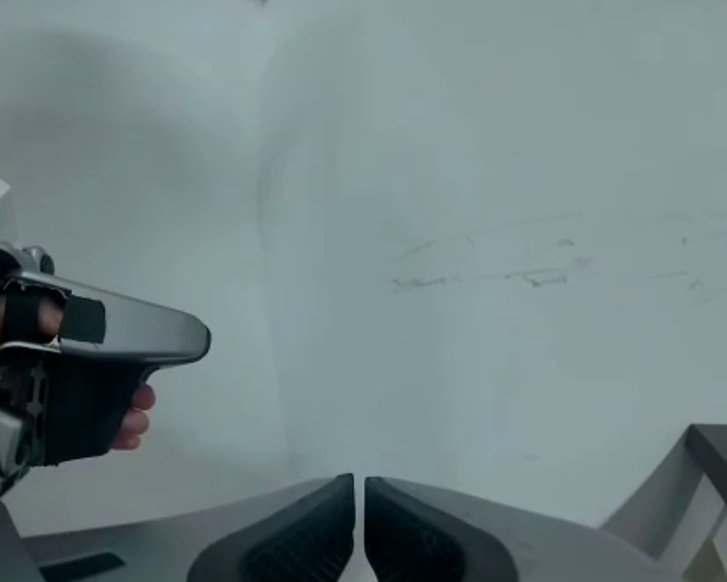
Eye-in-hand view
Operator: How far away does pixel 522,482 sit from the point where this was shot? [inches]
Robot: Roughly 9.1 inches.
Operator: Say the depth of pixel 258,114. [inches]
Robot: Somewhere near 18.4 inches.
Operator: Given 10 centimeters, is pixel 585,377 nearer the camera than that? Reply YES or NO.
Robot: NO
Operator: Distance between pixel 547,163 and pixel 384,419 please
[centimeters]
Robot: approx 35.7 centimeters
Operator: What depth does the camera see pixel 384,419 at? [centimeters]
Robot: Approximately 33.2 centimeters.
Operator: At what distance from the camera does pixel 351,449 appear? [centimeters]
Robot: Somewhere near 36.2 centimeters.
